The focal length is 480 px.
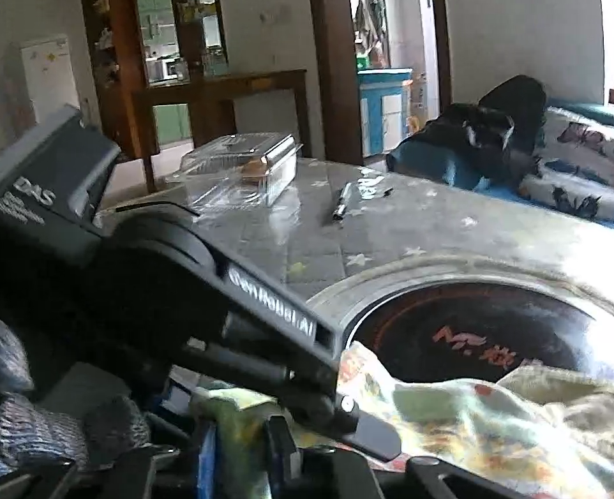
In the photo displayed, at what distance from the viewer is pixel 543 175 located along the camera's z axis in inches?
64.98

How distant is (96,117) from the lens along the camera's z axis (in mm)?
4645

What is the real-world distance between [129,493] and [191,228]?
3.56 inches

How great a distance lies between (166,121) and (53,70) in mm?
1294

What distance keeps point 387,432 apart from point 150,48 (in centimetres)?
476.4

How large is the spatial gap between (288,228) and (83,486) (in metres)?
0.48

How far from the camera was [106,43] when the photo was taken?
14.299ft

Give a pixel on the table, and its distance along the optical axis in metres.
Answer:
[431,229], 0.530 metres

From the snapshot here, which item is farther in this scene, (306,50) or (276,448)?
(306,50)

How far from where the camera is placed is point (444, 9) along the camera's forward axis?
6.813ft

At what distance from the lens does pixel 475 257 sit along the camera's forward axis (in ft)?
1.50

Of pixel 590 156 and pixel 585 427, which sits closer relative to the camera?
pixel 585 427

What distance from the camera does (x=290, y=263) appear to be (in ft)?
1.50

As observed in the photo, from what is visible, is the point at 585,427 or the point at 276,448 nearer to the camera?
the point at 276,448

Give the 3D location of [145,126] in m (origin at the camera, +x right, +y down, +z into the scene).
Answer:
(-1.368, -1.108, 3.884)

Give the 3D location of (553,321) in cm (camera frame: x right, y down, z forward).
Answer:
(20.2, 5.1, 34.5)

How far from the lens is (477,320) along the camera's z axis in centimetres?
35.6

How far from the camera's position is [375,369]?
28.6 cm
